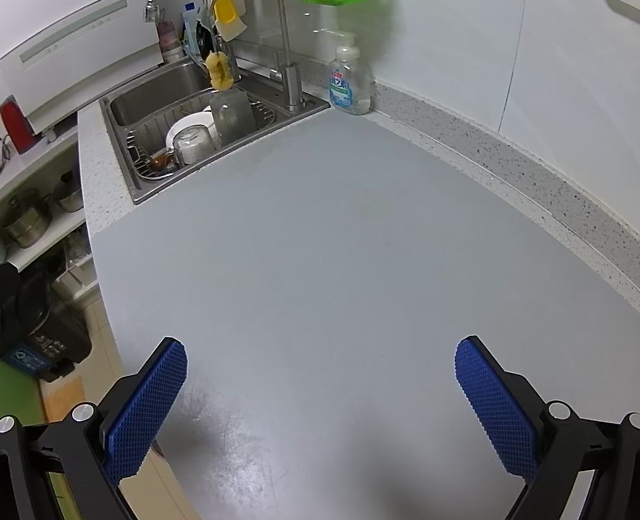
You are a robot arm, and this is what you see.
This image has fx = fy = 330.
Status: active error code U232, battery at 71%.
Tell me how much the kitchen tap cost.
Can't tell from the photo.
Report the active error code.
U232
how far away is the spot at pixel (x=440, y=466) from the camera in this shot
Answer in metres.
0.219 meters
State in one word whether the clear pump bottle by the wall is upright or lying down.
Upright
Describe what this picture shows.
A two-fingered gripper with blue textured pads is held over a mostly bare grey kitchen counter, with a metal sink holding dishes and a clear pump bottle near the wall.
